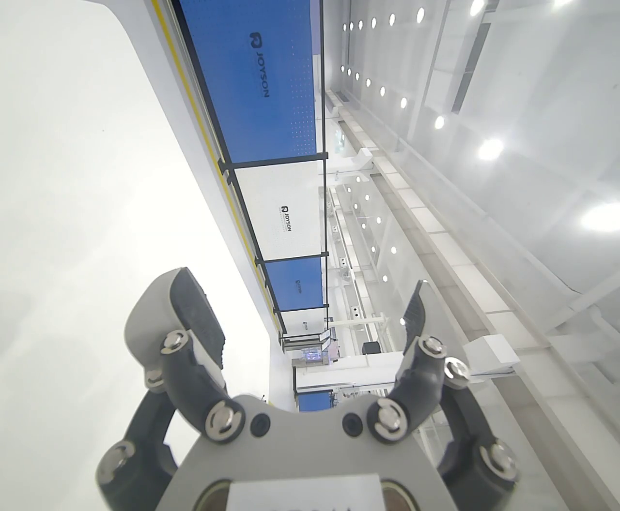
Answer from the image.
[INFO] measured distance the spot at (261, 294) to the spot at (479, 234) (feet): 11.1
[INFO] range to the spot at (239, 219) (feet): 8.4
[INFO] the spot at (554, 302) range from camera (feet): 8.1
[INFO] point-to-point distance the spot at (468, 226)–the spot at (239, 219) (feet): 11.3
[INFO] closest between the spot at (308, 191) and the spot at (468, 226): spot at (308, 191)
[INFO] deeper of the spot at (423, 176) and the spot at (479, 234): spot at (423, 176)
